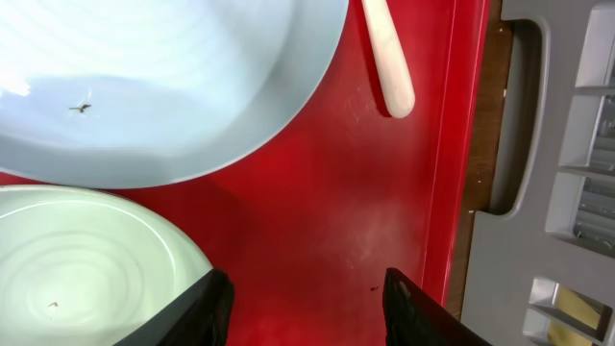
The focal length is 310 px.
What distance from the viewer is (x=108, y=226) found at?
136 mm

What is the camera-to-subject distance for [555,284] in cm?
23.5

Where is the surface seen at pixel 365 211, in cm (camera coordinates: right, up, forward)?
(3.8, -2.5, 20.9)

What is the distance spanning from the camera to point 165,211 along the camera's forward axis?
0.492ft

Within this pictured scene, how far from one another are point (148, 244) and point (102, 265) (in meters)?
0.021

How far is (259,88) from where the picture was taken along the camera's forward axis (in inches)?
5.95

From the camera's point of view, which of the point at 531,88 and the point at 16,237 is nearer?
the point at 16,237

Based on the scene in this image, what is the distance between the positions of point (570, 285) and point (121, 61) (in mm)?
307

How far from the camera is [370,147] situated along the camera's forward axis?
197mm

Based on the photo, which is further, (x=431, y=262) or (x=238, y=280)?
(x=431, y=262)

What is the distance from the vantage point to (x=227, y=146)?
0.485ft

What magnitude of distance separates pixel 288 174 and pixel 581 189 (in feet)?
0.656

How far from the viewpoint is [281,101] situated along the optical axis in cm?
15.2

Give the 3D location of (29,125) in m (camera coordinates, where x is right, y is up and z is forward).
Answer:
(-0.104, 0.018, 0.115)

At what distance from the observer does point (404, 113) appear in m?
0.194

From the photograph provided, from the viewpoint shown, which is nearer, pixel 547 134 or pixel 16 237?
pixel 16 237

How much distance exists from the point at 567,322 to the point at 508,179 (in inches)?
4.44

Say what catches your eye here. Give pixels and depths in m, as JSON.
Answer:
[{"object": "rack wall", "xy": [510, 268], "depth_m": 0.257}, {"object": "plate", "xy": [173, 87], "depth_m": 0.135}]
